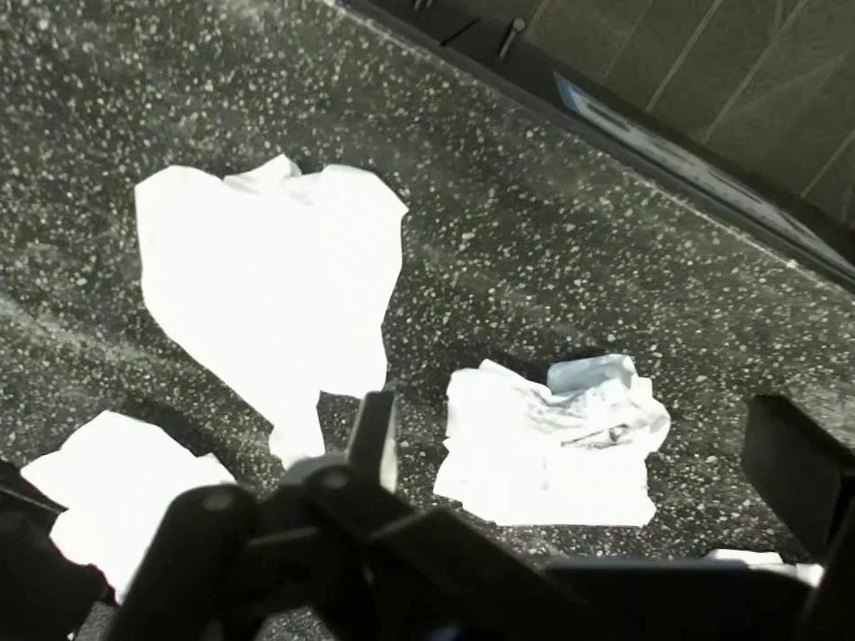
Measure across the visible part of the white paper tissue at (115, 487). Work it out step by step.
Physical span: about 7.7 cm
Edges: (58, 549), (166, 434)
Span in pixels = sqrt((166 - 58)^2 + (549 - 434)^2) = 158 px
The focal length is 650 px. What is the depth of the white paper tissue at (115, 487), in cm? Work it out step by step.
Distance from the camera = focal length * physical span / span in pixels = 650 * 7.7 / 158 = 31.7 cm
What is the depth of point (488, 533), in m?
0.363
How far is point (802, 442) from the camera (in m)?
0.136
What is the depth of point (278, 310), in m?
0.283
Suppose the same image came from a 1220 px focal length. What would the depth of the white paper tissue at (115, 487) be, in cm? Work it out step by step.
Distance from the camera = focal length * physical span / span in pixels = 1220 * 7.7 / 158 = 59.5 cm
